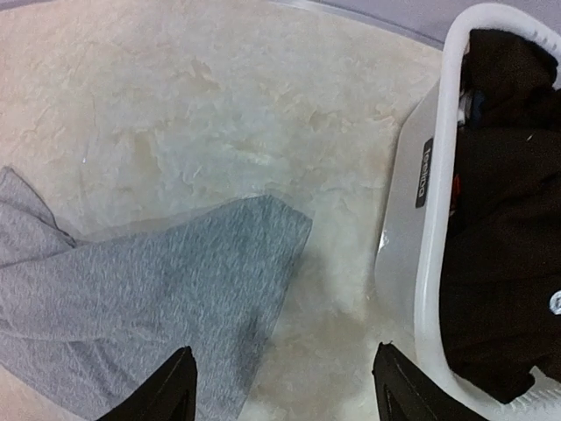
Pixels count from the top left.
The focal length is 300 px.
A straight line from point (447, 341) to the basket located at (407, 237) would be 7.2 centimeters long.
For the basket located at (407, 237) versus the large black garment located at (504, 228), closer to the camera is the large black garment.
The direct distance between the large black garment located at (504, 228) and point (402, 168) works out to 11.7 centimeters.
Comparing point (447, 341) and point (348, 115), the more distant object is point (348, 115).
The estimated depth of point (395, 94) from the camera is 28.7 centimeters.
